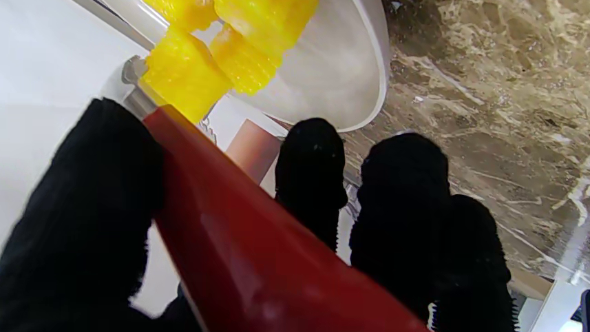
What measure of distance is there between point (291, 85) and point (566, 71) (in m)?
0.164

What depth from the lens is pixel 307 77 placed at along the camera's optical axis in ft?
0.871

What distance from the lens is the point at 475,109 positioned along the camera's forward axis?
23.0 centimetres

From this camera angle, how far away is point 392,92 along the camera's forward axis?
26.1 cm

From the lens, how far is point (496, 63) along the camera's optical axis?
18.9cm

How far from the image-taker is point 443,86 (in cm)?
22.6

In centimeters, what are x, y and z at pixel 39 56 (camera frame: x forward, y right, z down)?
(47.5, -34.4, -14.7)

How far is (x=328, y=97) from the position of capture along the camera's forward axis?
0.263 metres

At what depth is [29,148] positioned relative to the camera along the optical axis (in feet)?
1.523

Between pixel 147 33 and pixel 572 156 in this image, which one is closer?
pixel 572 156

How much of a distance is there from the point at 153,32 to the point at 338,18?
0.173m

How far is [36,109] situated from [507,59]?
528mm

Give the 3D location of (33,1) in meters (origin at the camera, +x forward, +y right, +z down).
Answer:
(0.474, -0.352, -0.222)

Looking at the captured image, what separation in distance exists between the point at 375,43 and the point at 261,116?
406 millimetres

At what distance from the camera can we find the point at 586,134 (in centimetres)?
20.1

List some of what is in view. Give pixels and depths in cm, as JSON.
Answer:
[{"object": "white plate", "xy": [356, 53], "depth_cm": 21.1}]

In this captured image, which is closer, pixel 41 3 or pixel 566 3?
pixel 566 3

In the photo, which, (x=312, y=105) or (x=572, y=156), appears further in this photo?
(x=312, y=105)
